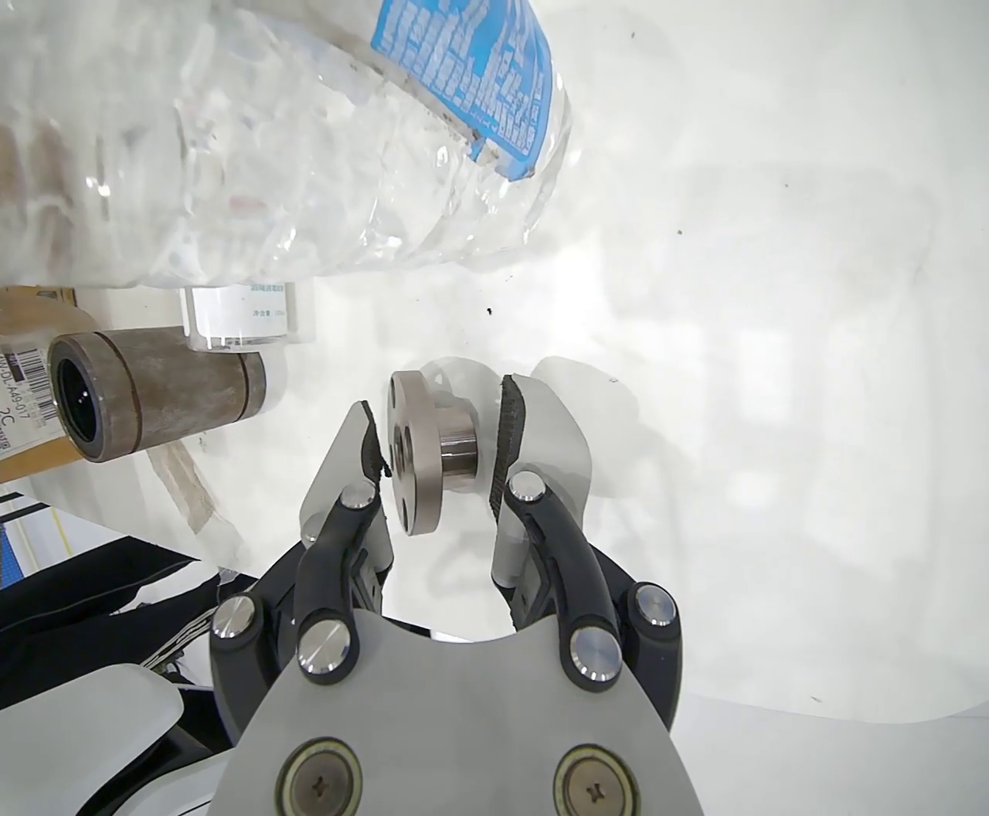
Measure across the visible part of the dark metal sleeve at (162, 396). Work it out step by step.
True size ≈ 4.8 cm
Opposite edges: (144, 328), (175, 440)
Size in the image = √((175 - 144)² + (440 - 328)²) = 116 px
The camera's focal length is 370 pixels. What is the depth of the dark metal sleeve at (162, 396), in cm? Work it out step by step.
Distance from the camera = focal length × true size / size in the image = 370 × 4.8 / 116 = 15.3 cm
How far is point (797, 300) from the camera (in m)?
0.10
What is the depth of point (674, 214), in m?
0.10
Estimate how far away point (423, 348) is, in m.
0.15
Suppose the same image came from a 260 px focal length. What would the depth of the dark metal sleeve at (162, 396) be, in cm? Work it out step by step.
Distance from the camera = focal length × true size / size in the image = 260 × 4.8 / 116 = 10.8 cm
